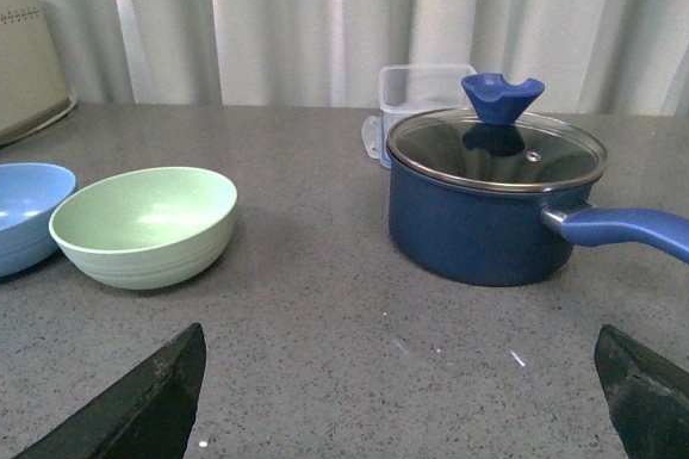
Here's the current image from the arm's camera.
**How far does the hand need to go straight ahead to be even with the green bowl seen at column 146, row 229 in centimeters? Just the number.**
28.7

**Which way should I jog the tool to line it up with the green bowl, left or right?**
left

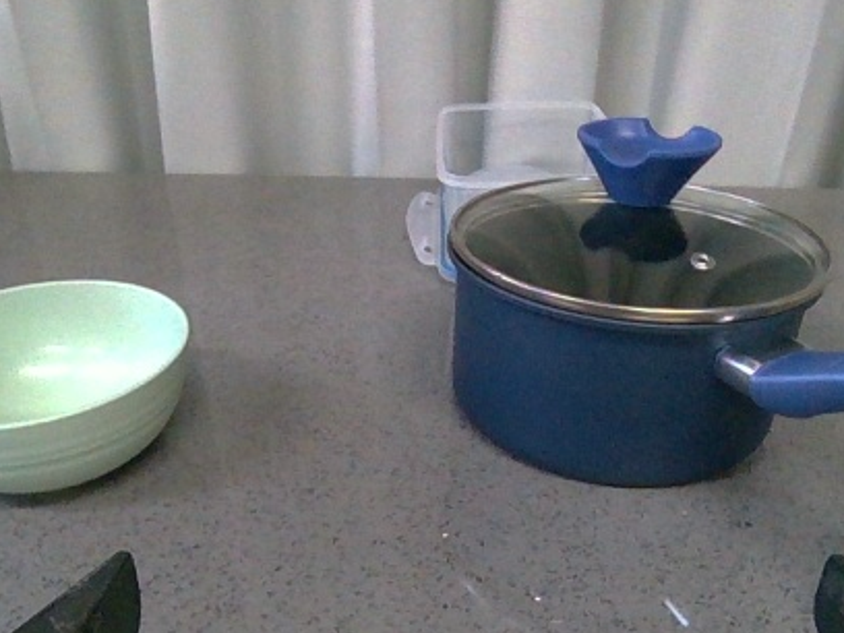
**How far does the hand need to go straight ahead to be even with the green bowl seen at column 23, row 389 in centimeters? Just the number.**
28.5

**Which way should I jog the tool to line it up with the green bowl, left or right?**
left

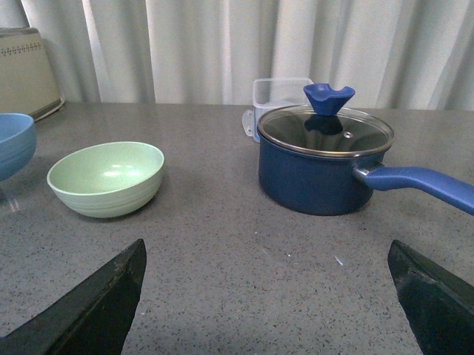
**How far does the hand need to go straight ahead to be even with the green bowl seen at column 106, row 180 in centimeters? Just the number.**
28.5

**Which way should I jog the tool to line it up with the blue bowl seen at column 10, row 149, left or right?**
left

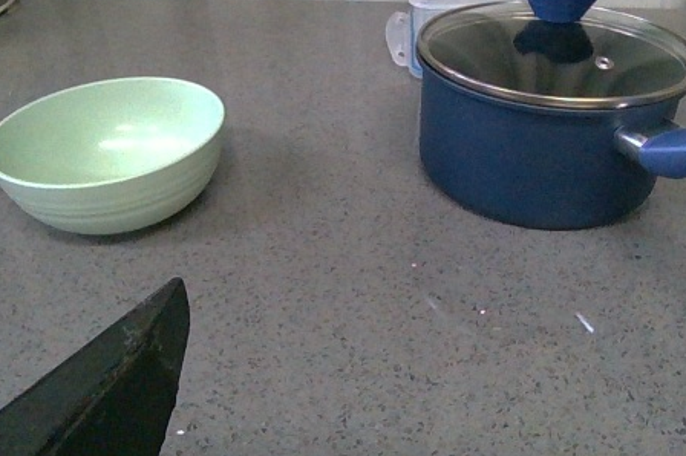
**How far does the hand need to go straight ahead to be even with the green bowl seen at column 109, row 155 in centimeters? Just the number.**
28.9

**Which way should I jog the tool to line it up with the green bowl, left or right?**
left

